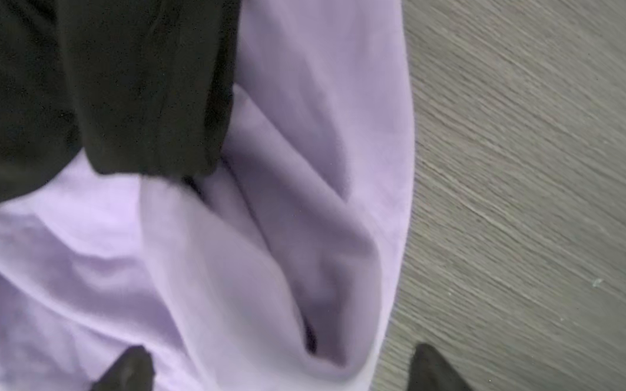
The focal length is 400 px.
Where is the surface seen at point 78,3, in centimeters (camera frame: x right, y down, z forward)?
(-6.2, -4.7, 9.4)

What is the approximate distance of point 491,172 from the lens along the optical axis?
217mm

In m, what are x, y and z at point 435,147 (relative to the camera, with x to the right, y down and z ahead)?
(0.061, -0.024, 0.206)

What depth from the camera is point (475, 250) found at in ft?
0.723

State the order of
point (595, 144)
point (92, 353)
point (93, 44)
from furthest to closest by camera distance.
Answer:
point (595, 144), point (92, 353), point (93, 44)

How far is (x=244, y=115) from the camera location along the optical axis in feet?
0.449

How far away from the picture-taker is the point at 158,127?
0.109 meters

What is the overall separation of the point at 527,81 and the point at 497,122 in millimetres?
26

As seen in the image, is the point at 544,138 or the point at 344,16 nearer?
the point at 344,16

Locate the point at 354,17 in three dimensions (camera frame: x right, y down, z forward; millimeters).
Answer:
(14, -60, 138)

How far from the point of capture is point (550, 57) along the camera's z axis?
21.6 cm

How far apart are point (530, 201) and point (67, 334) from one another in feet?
0.763

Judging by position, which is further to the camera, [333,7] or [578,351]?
[578,351]

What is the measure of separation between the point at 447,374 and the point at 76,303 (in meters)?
0.143

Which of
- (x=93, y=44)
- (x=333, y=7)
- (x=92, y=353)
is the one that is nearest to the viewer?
(x=93, y=44)

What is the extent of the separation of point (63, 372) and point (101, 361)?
0.052 ft

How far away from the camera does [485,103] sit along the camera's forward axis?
0.689 feet

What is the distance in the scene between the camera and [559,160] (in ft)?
0.743

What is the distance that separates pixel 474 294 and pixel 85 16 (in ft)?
0.701

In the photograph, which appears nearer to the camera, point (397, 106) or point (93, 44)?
point (93, 44)

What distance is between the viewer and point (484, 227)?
0.722 feet

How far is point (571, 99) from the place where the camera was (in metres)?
0.223

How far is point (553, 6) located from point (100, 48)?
0.731 feet
